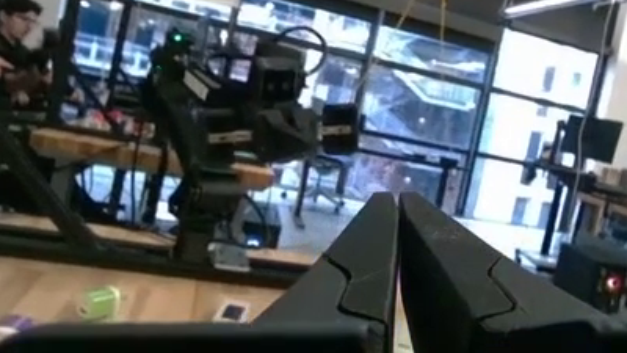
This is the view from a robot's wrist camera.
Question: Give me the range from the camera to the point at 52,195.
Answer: about 72.0 centimeters

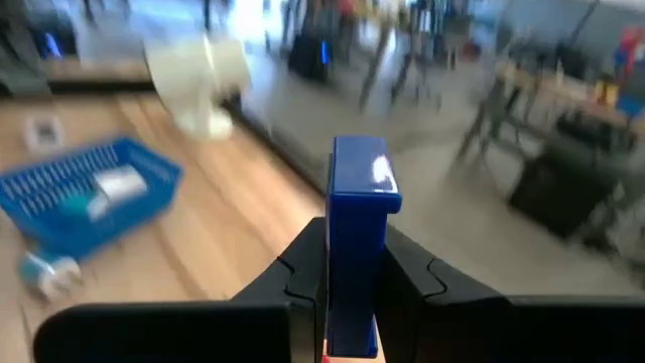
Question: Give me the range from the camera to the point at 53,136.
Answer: about 47.1 centimeters

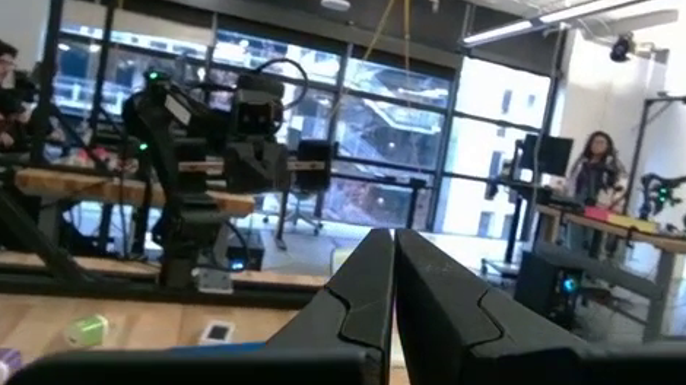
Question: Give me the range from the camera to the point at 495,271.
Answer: about 393.4 centimeters

